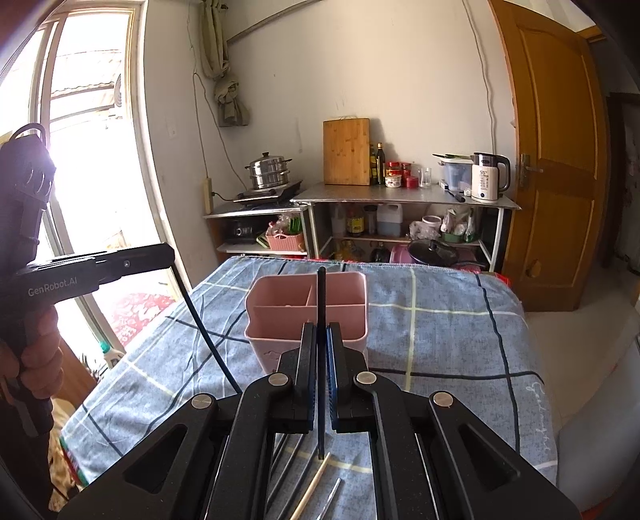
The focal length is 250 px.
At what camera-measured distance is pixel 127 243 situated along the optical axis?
3.093m

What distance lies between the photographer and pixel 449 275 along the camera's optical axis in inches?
19.91

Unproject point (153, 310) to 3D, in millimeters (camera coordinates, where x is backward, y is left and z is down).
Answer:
(-1679, 1353, 343)

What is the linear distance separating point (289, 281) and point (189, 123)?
1.470 meters

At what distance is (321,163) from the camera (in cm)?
155.5

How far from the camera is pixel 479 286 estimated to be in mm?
446

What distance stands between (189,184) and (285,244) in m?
0.722

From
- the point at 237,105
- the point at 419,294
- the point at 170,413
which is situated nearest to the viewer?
the point at 170,413

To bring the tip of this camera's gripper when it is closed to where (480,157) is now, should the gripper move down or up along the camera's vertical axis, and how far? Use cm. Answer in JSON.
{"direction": "up", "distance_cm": 55.2}

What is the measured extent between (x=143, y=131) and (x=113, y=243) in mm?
2966

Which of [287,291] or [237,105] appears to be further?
[237,105]

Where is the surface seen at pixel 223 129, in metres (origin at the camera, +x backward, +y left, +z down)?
(-1.463, 0.676, -0.998)

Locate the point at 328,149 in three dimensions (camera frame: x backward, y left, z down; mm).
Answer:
(-1449, -62, -764)

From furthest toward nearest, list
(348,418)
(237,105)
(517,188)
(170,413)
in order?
(237,105) > (517,188) > (170,413) > (348,418)

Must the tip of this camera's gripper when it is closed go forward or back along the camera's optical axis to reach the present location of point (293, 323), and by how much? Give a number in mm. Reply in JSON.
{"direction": "forward", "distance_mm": 177}

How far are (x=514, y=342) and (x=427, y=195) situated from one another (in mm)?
986

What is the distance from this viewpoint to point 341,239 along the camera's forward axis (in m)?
1.618

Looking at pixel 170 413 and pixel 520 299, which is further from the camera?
pixel 520 299

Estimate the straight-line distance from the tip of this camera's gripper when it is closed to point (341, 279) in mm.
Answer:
198

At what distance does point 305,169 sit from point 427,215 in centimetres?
87.6

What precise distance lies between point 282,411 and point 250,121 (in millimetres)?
1903

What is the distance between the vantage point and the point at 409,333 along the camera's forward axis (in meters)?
0.381

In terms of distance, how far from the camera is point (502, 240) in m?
1.045

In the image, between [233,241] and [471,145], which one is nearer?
[471,145]

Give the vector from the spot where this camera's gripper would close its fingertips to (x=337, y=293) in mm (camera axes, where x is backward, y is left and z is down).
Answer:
(-200, -24, -4)

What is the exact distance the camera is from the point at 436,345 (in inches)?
13.48

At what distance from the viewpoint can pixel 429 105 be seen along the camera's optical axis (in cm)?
113.5
